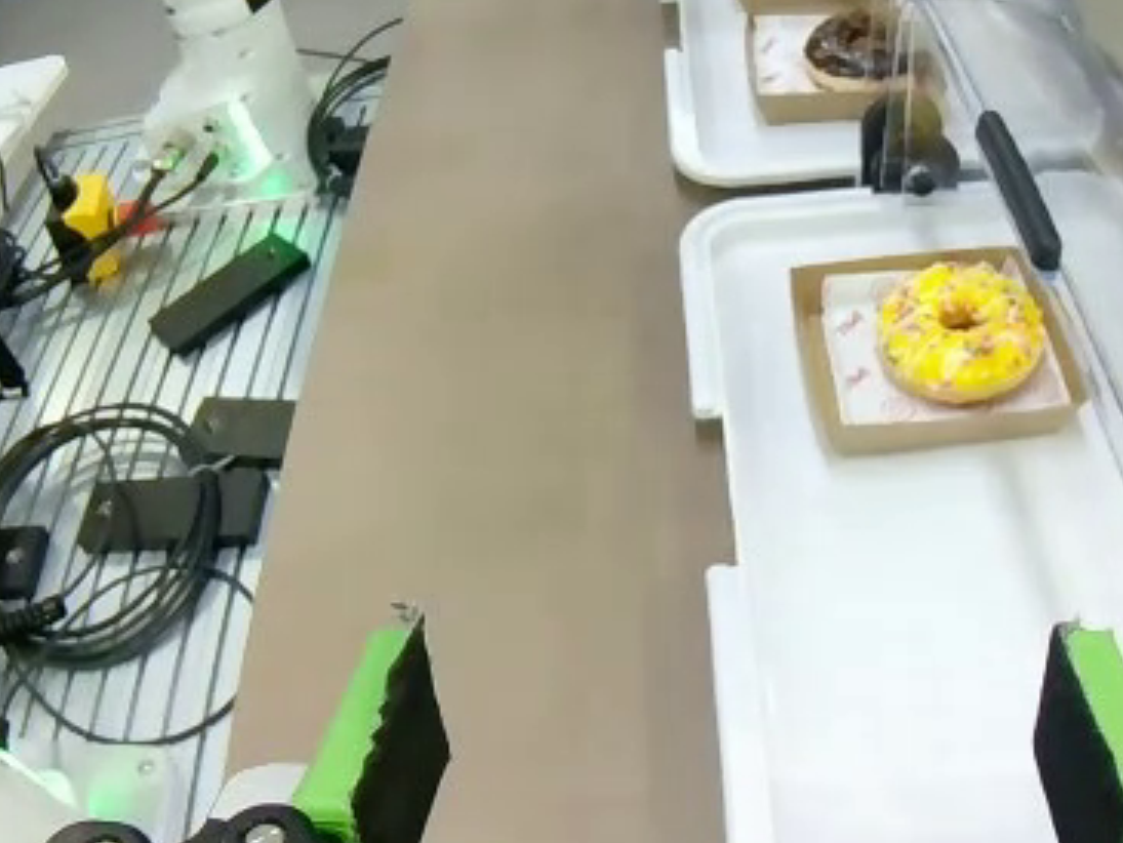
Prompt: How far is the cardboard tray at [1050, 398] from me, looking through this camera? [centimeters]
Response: It's roughly 58.3 cm from the lens.

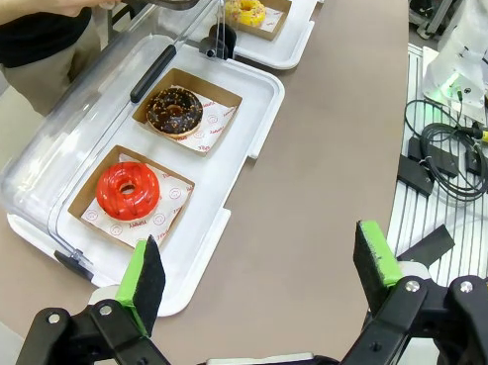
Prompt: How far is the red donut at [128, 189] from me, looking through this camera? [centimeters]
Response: It's roughly 50.6 cm from the lens.

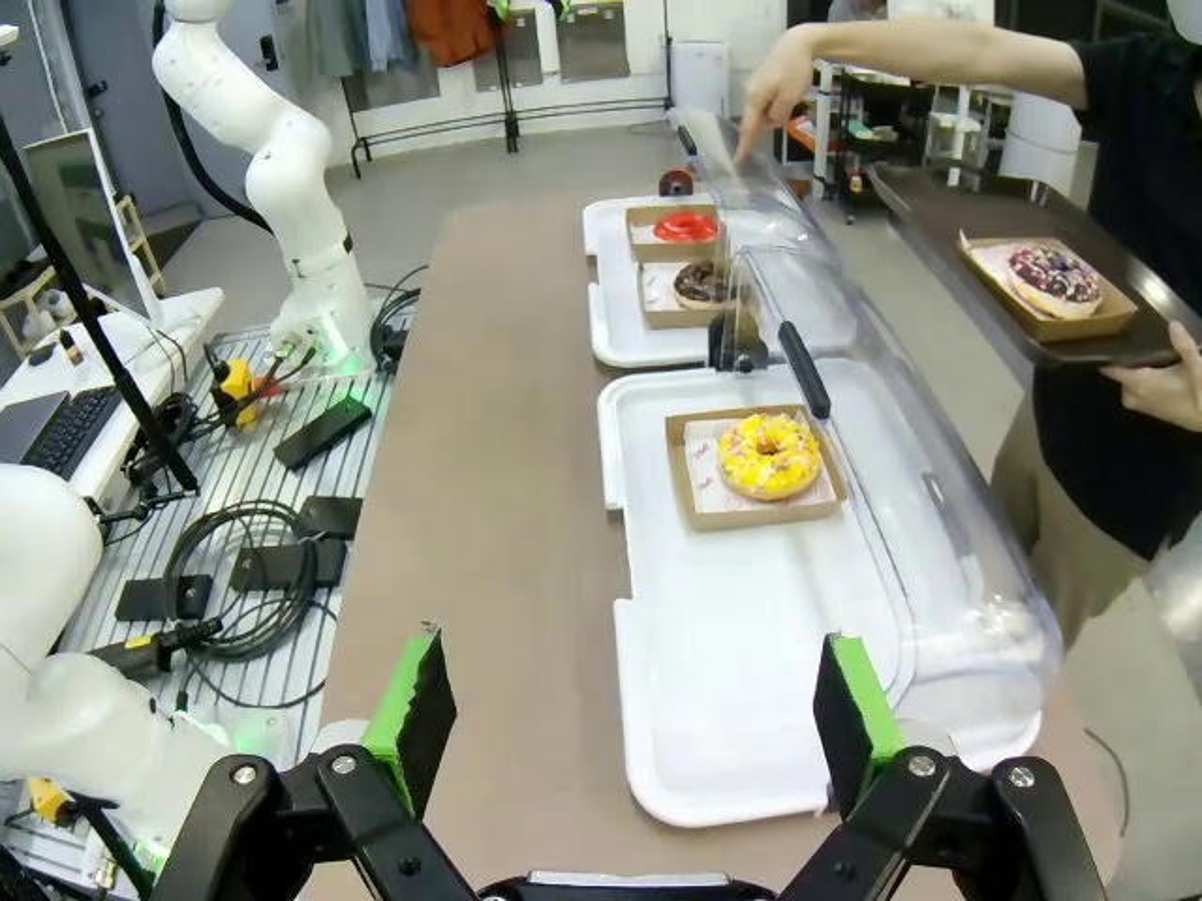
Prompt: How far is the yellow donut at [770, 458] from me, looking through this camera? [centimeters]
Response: It's roughly 59.6 cm from the lens.

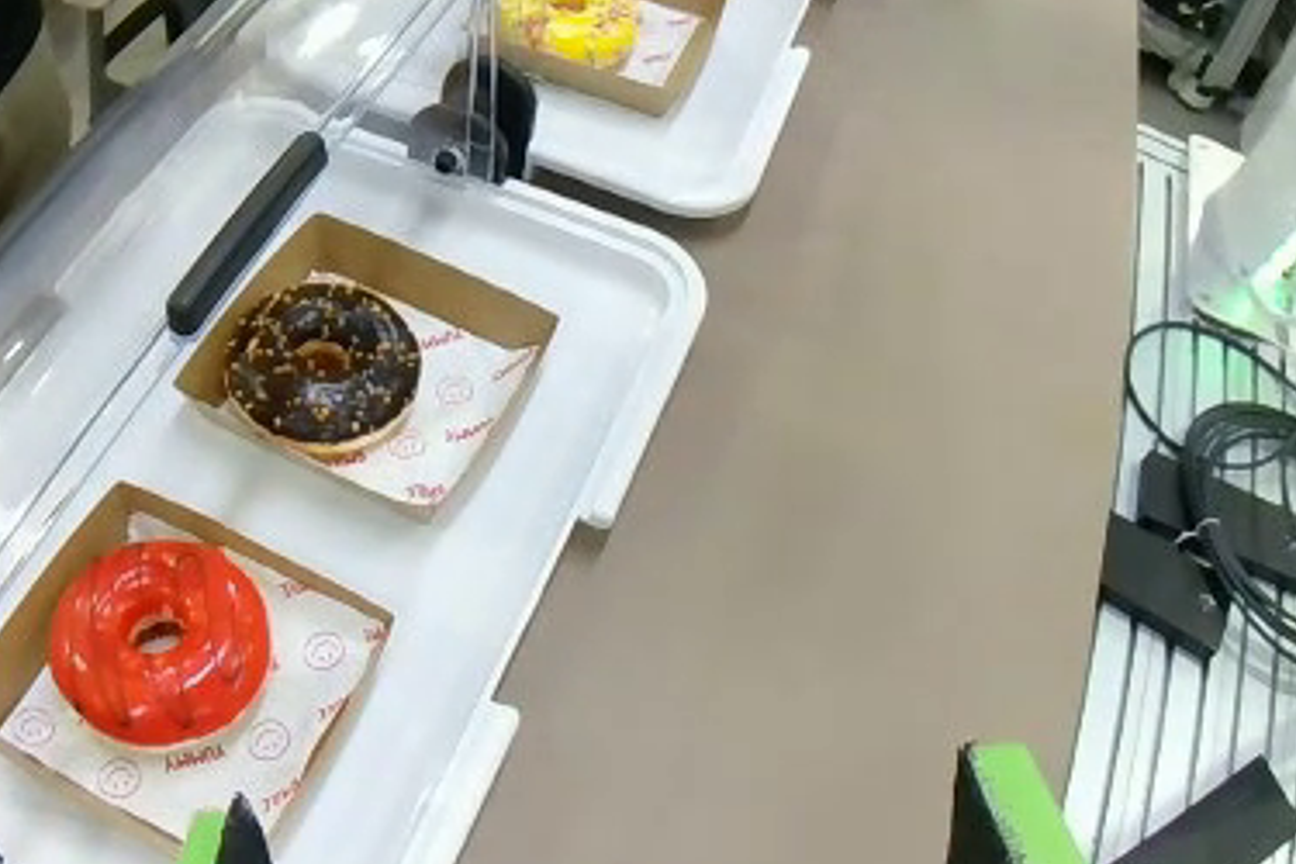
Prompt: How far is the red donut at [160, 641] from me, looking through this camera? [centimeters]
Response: It's roughly 50.3 cm from the lens.

